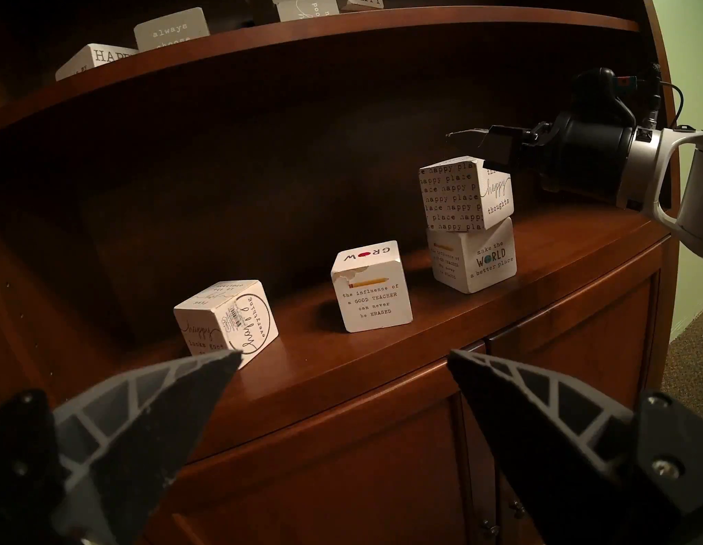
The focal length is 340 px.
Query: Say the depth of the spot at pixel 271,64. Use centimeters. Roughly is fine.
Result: roughly 29 centimeters
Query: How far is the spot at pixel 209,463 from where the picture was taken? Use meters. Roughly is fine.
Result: roughly 0.29 meters
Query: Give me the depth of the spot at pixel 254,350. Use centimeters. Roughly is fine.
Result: roughly 38 centimeters
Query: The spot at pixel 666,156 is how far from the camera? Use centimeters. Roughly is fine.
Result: roughly 22 centimeters
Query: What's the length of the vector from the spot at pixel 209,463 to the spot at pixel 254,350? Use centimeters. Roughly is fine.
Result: roughly 13 centimeters
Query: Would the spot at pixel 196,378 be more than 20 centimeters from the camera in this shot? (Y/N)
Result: N
